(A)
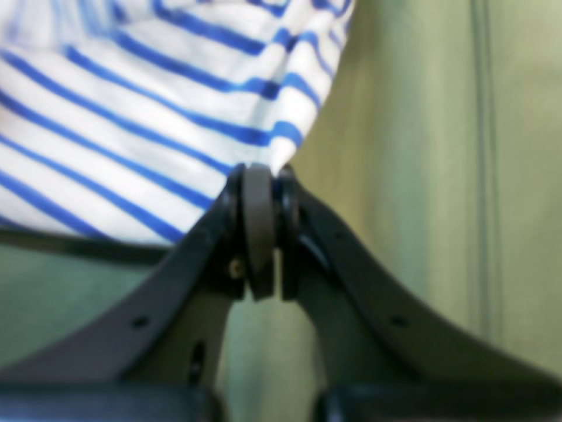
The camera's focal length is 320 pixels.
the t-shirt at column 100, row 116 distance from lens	0.138 m.
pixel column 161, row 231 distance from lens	0.130 m.
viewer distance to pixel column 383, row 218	0.158 m.
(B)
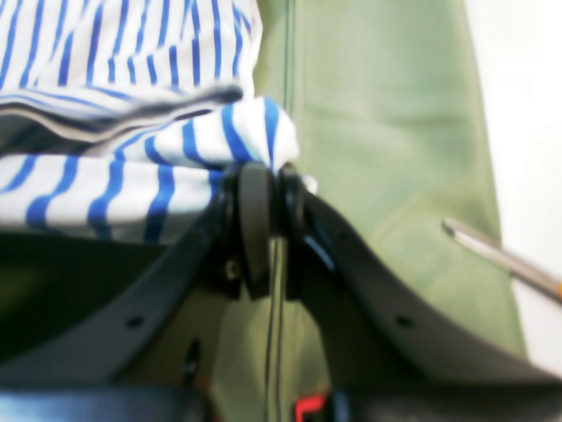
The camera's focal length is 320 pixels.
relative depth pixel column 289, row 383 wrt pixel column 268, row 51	-0.065 m.
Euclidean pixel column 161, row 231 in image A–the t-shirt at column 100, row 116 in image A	0.058 m.
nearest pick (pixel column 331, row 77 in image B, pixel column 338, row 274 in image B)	Pixel column 338, row 274 in image B.
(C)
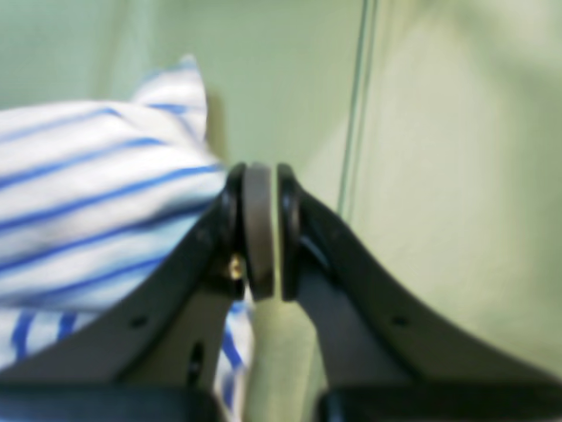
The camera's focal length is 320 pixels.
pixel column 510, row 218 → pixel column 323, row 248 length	0.155 m.
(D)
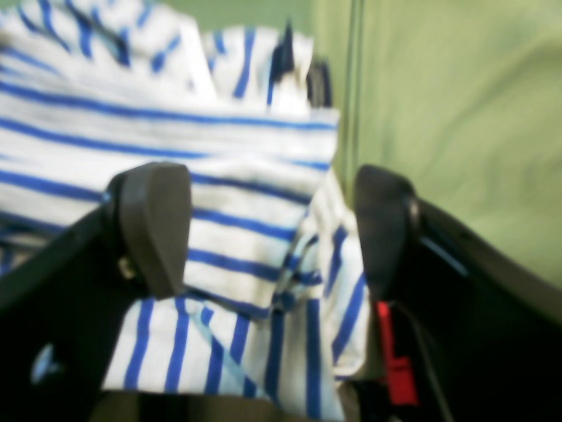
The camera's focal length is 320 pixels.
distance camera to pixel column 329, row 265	0.157 m.
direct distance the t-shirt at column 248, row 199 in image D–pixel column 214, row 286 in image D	0.045 m.
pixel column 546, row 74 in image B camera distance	0.295 m.
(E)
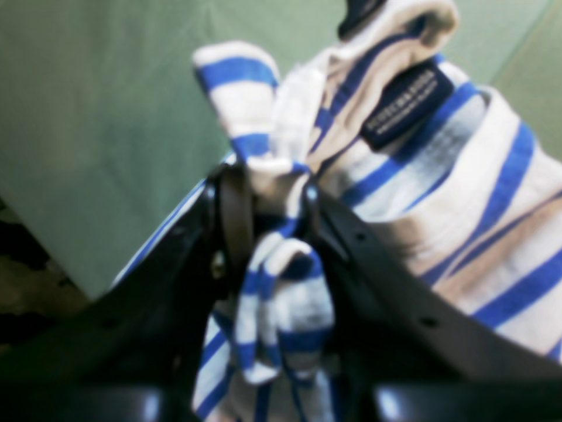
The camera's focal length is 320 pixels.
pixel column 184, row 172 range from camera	0.234 m.
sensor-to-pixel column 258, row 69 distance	0.110 m.
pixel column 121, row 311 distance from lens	0.060 m.
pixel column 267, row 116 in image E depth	0.109 m.
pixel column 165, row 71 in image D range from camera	0.172 m.
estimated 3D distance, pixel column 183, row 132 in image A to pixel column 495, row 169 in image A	0.158 m.
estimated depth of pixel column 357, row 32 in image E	0.114 m.
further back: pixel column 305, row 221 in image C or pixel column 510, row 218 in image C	Pixel column 510, row 218 in image C.
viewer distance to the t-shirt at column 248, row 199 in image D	0.159 m.
